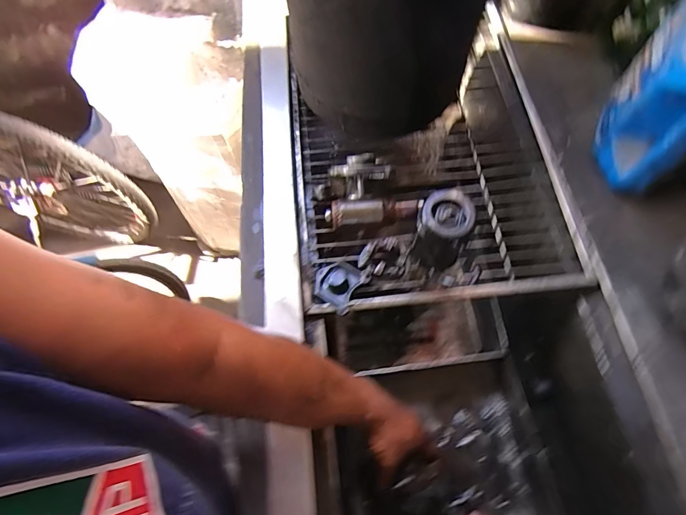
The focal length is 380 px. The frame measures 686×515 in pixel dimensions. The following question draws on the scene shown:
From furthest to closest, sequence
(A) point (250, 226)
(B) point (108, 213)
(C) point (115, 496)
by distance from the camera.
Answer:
(B) point (108, 213) → (A) point (250, 226) → (C) point (115, 496)

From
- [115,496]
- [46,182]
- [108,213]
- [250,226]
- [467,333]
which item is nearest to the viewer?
[115,496]

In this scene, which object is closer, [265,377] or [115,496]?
[115,496]

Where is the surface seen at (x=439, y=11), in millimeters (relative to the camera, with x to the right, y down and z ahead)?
(121, -308, 461)

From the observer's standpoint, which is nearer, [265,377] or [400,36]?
[265,377]

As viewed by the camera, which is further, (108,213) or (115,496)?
(108,213)

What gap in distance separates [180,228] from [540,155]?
1259 mm

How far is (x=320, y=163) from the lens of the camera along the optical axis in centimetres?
64.0

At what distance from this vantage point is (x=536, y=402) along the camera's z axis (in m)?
0.661

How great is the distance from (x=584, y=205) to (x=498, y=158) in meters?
0.151

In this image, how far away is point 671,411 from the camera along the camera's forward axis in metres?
0.475

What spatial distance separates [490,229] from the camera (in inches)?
22.92

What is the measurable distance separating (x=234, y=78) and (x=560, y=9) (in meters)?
0.757

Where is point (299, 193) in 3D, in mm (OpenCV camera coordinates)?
(-69, -105, 611)

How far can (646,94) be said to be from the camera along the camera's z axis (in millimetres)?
502

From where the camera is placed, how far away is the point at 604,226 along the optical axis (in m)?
0.567

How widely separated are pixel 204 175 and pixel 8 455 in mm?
957

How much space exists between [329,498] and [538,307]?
1.561 ft

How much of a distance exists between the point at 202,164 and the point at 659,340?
3.350ft

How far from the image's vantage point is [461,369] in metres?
0.646

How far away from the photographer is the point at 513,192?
2.008 feet

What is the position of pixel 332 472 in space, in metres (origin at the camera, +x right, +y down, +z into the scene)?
(-0.012, 0.263, 0.479)

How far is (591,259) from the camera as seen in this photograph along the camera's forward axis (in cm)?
55.5
